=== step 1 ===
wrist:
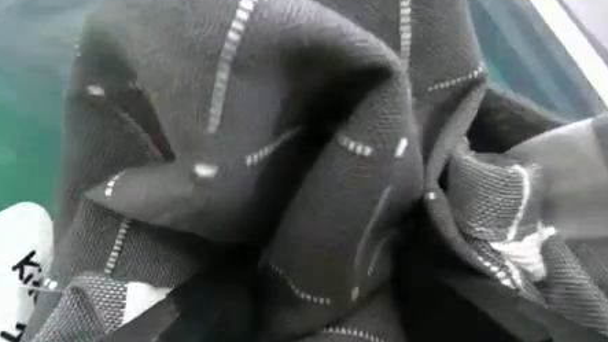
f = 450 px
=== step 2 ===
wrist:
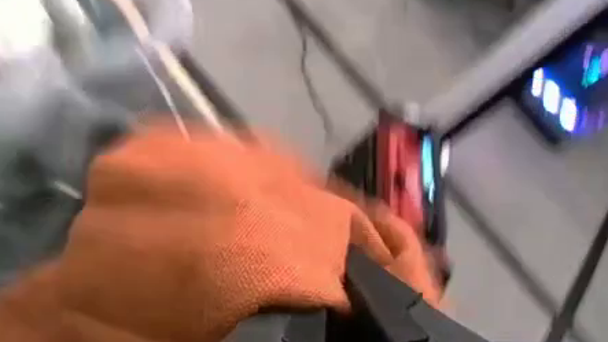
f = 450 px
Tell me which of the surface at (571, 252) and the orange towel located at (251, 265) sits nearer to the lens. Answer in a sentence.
The orange towel located at (251, 265) is closer to the camera.
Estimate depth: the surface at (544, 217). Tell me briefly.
208.6 cm.
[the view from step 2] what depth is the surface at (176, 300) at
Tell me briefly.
Depth: 7.5 cm.
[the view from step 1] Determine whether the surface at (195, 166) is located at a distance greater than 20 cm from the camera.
no
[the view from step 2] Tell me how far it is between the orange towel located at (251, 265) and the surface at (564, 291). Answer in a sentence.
It's about 218.0 cm.
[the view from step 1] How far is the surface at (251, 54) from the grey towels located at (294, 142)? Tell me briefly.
Best guess: 2.0 cm.
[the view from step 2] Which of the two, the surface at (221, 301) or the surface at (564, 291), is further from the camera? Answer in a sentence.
I'd go with the surface at (564, 291).
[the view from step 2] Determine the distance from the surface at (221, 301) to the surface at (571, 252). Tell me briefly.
roughly 236.4 cm
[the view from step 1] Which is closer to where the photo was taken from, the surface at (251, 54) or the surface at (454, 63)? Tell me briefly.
The surface at (251, 54), it seems.
